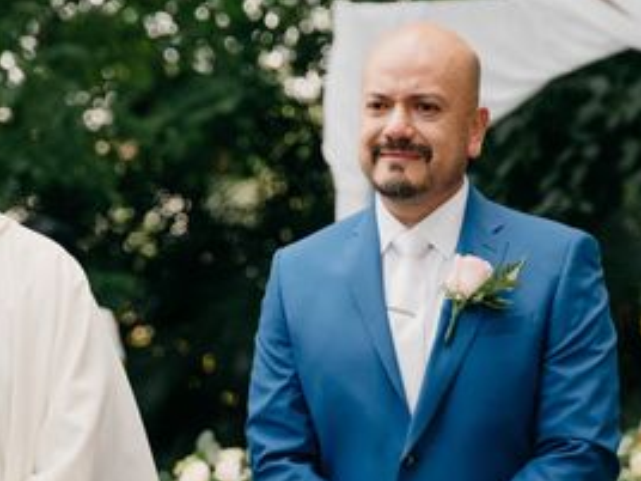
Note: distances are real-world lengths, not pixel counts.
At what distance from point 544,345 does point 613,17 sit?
579 centimetres

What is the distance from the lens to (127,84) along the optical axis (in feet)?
36.3

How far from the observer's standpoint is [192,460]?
671cm

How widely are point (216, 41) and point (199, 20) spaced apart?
0.17m

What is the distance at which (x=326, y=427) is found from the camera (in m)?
3.66

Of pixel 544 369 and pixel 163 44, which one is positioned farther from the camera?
pixel 163 44

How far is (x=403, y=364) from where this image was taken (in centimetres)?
364

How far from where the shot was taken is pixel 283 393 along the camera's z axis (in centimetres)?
370

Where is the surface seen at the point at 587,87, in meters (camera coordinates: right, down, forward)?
(1.44, -0.83, 10.82)

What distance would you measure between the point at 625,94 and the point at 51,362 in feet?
24.2

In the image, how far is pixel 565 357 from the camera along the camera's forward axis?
142 inches

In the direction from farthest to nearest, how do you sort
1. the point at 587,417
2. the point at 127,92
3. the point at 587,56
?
1. the point at 127,92
2. the point at 587,56
3. the point at 587,417

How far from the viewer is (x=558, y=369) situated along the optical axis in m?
3.61

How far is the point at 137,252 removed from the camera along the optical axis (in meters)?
11.9

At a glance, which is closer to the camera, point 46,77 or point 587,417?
point 587,417

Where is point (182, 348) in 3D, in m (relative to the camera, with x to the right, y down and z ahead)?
(-0.80, 0.62, 11.58)

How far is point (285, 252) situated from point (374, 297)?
25 cm

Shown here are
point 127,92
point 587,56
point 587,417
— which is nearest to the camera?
point 587,417

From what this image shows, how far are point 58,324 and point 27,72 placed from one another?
6.91m

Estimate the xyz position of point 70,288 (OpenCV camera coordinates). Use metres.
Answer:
(-0.47, 0.09, 3.74)

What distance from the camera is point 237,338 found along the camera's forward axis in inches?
442

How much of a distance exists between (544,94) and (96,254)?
284cm

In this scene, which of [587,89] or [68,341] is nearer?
[68,341]
